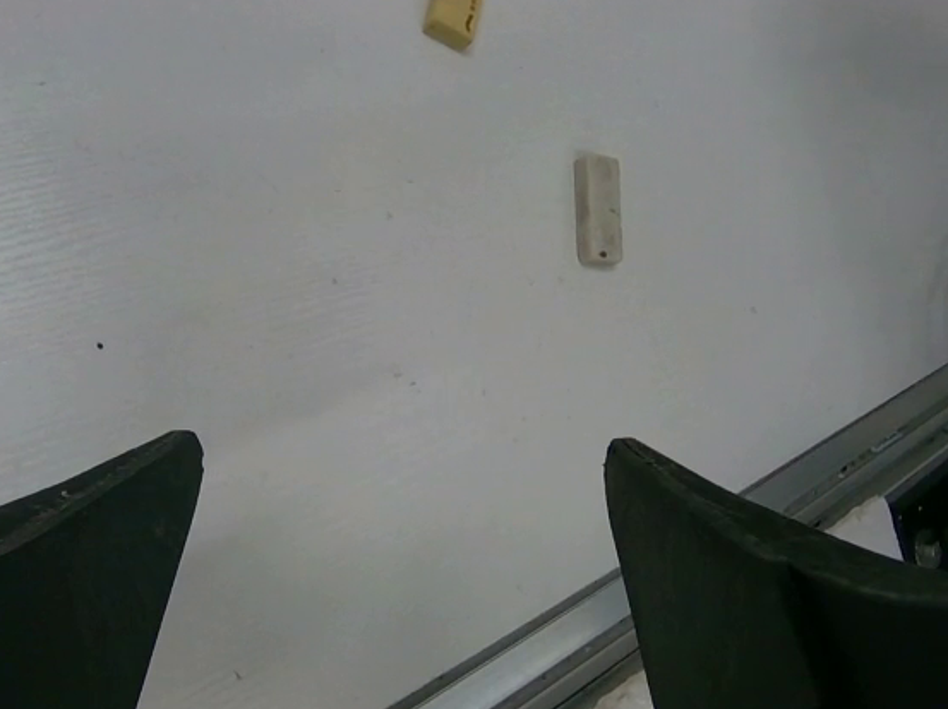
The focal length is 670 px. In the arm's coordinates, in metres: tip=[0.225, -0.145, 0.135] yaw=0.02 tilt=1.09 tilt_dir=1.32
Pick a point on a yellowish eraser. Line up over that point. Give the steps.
Yellowish eraser: pixel (455, 9)
Where the gripper would land: (260, 455)
Gap right in the image ≈ 0.074 m
Gap up in the image ≈ 0.202 m
Image right, in the arm's axes = (cos(yaw), sin(yaw)) = (cos(0.02), sin(0.02)) = (1.000, 0.020)
Image up, in the arm's axes = (-sin(yaw), cos(yaw)) = (-0.020, 1.000)
Move = gap right × image right + gap up × image up = 0.074 × (1.000, 0.020) + 0.202 × (-0.020, 1.000) = (0.070, 0.203) m
Goal = tip + move = (0.225, -0.145) + (0.070, 0.203) = (0.295, 0.058) m
Length of the move = √(0.070² + 0.203²) = 0.215 m
Lined up before moving (within 0.02 m)? 0.215 ≥ 0.02, so no
